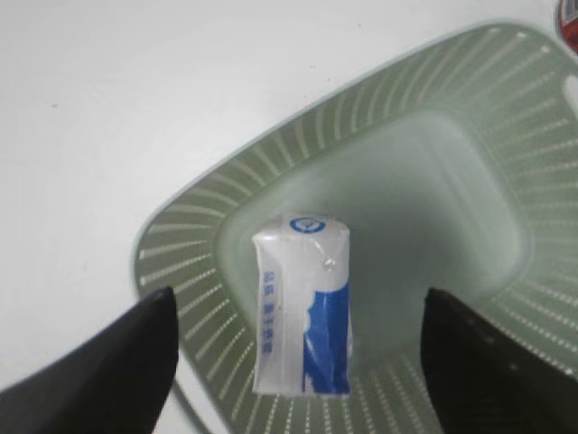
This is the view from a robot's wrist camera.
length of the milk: 3 inches.
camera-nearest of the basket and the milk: The milk.
